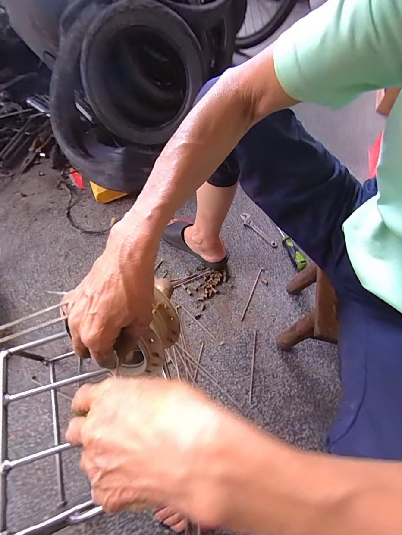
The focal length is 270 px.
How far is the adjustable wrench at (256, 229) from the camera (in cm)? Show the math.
Edges: (241, 213), (275, 248)
Actual size across the line of sight ≈ 14.7 cm
Size in pixels = √((275 - 241)² + (248 - 213)²) = 49 px
Distance = focal length × actual size / size in pixels = 270 × 14.7 / 49 = 81.0 cm
